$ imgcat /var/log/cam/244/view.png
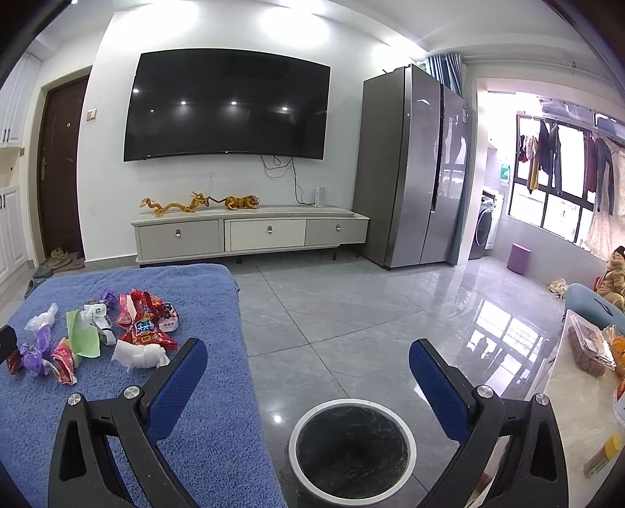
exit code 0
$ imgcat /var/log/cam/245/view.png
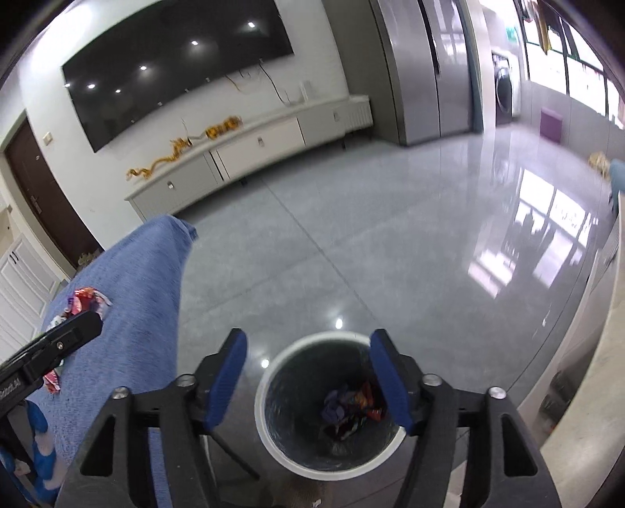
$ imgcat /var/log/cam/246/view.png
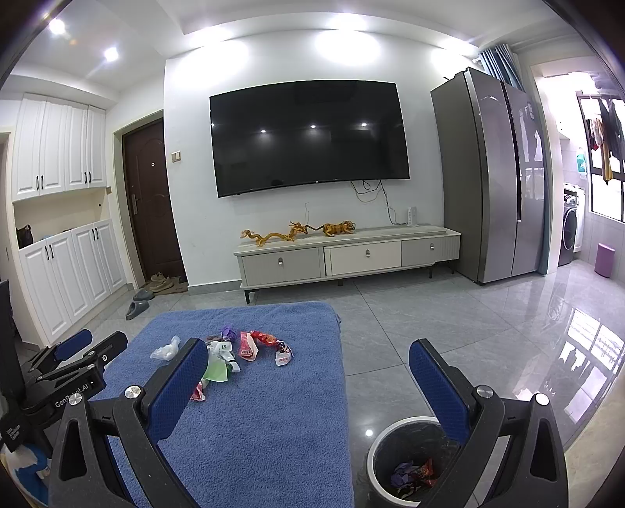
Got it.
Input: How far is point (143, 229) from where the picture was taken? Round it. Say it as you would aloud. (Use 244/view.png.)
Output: four feet
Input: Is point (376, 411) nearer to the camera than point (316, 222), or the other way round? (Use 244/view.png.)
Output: point (376, 411)
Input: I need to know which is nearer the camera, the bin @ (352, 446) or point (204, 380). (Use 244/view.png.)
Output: point (204, 380)
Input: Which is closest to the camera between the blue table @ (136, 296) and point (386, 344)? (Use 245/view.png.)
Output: point (386, 344)
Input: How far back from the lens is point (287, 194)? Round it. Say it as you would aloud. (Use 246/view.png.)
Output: six feet
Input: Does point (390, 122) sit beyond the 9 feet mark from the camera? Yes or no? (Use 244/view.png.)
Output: no
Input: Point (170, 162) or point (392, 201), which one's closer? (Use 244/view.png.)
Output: point (170, 162)
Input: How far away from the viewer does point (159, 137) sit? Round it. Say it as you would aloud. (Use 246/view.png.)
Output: seven feet
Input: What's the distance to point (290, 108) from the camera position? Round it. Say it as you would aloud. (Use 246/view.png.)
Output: five feet
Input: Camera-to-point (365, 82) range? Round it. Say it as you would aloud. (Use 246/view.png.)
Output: five feet
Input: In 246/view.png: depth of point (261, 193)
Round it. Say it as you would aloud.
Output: six feet
